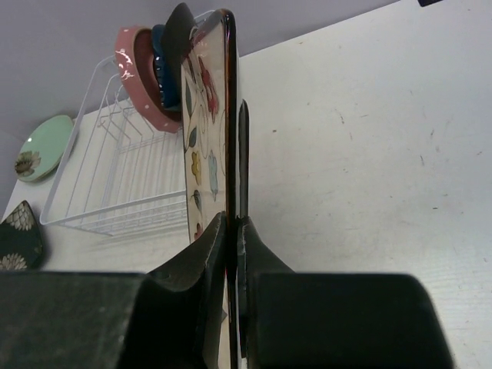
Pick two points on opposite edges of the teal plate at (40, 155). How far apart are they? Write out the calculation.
True span: about 18.8 cm
Edges: (29, 181), (57, 116)
Span in the image = sqrt((57 - 29)^2 + (181 - 116)^2) = 71 px
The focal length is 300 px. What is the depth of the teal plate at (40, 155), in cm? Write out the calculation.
Depth = focal length * true span / span in the image = 300 * 18.8 / 71 = 79.4 cm
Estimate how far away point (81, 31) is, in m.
0.605
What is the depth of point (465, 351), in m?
0.299
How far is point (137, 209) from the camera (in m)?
0.565
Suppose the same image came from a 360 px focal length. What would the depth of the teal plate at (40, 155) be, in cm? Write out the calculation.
Depth = focal length * true span / span in the image = 360 * 18.8 / 71 = 95.3 cm
